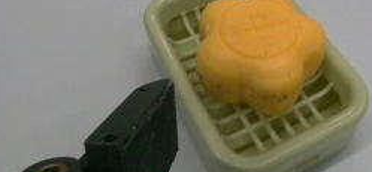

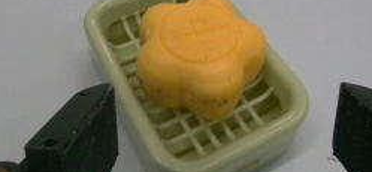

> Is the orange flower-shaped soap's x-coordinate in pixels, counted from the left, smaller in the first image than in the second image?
no
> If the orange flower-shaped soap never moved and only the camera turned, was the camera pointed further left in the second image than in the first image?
no
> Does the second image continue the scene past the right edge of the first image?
yes
